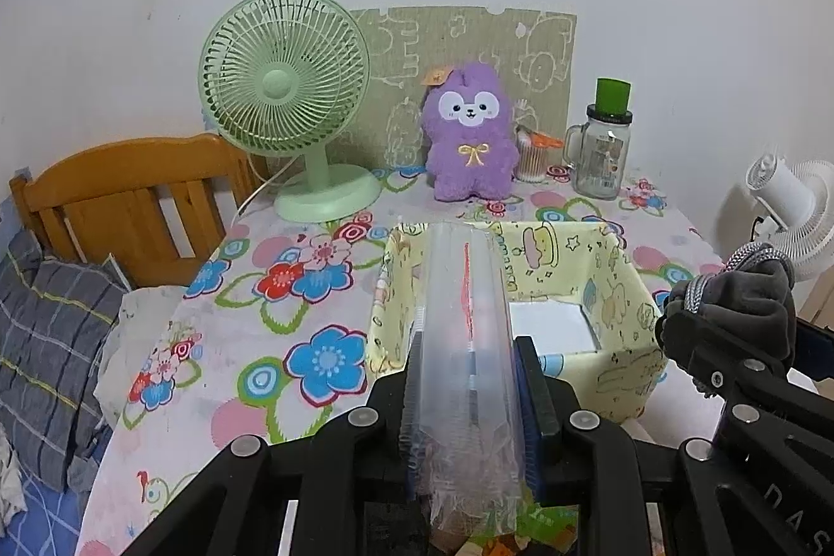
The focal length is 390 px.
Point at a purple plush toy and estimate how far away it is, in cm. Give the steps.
Location: (469, 139)
Opposite edges: (426, 136), (512, 129)
Apparent size = √((512 − 426)² + (136 − 129)²) = 86 px
Actual size ≈ 13.2 cm
Depth = focal length × actual size / apparent size = 390 × 13.2 / 86 = 59.9 cm
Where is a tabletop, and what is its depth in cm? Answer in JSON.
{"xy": [264, 340], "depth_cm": 33.7}
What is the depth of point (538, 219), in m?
0.536
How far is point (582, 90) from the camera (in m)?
0.634
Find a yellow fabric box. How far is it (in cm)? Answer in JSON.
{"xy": [617, 302], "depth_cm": 29.7}
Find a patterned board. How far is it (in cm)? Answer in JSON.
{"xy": [466, 57], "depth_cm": 59.0}
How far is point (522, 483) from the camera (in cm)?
6.9
